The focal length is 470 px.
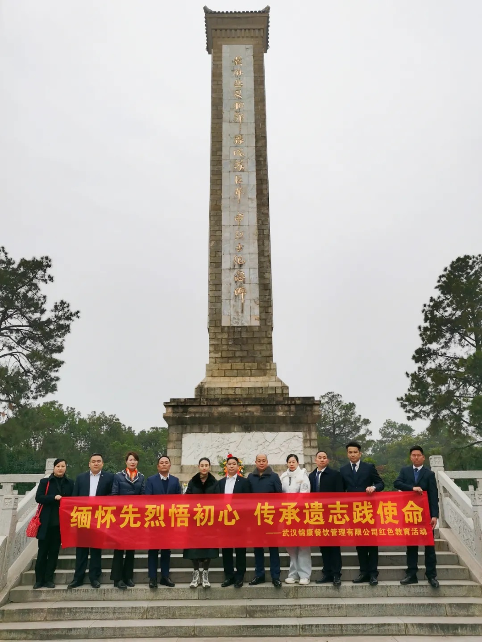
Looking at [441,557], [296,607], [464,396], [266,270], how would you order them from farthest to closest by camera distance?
[464,396] → [266,270] → [441,557] → [296,607]

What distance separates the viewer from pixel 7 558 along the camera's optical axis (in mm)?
4688

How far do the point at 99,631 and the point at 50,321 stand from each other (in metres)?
15.7

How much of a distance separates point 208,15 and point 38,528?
42.3ft

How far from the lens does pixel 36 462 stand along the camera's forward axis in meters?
19.2

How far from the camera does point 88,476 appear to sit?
16.4 feet

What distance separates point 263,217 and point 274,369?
11.8 feet

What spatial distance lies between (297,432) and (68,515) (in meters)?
4.84

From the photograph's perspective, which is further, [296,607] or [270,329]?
[270,329]

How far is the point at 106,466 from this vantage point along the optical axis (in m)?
31.6

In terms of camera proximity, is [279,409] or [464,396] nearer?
[279,409]

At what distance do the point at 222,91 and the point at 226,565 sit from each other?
435 inches

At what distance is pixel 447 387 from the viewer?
55.2ft

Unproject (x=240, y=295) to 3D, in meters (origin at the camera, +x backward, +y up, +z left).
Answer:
(-10.47, 0.57, 0.00)

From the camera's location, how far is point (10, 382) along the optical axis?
1662cm

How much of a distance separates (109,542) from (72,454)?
23.1 m

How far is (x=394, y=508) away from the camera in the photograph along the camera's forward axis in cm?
477

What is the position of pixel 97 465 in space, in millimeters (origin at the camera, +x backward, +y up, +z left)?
(-4898, -1503, 1496)

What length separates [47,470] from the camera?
6.16 metres

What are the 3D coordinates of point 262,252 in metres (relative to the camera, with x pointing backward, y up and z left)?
(-10.70, 1.57, -0.48)

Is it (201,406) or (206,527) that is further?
(201,406)

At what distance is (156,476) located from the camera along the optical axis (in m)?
4.95

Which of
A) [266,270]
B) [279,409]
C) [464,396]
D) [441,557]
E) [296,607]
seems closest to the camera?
[296,607]
